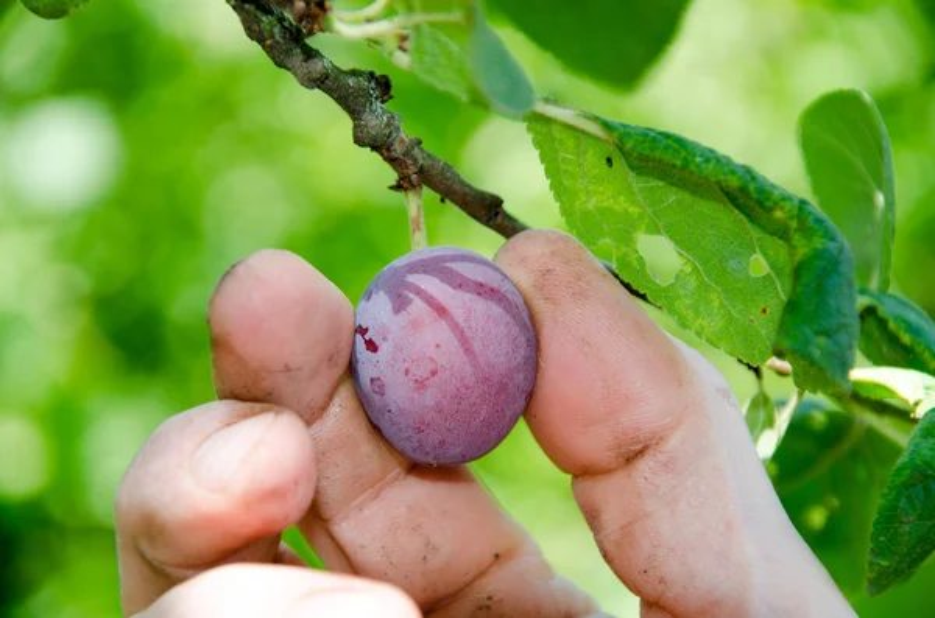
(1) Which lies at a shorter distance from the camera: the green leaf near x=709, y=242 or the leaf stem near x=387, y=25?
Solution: The leaf stem is the nearer one.
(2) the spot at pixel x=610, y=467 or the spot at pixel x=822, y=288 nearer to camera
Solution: I'd say the spot at pixel x=822, y=288.
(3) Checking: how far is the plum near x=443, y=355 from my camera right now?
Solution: Roughly 219 millimeters.
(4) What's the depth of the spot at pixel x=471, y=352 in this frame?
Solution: I'd say 221 millimeters.
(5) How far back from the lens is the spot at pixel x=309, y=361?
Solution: Around 227 millimeters.
